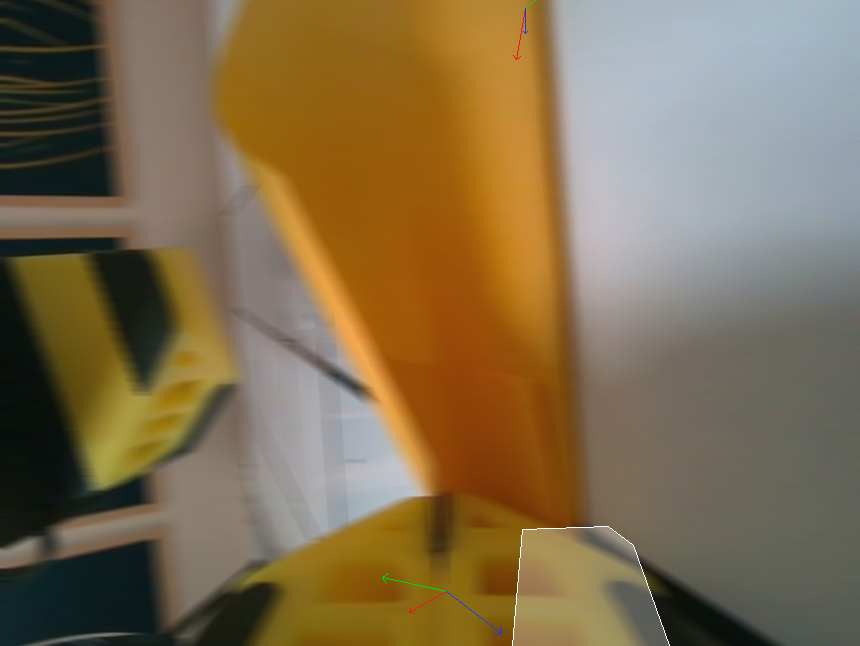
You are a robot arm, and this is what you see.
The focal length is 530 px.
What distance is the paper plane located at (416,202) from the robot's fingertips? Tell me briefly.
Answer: approx 5.6 cm
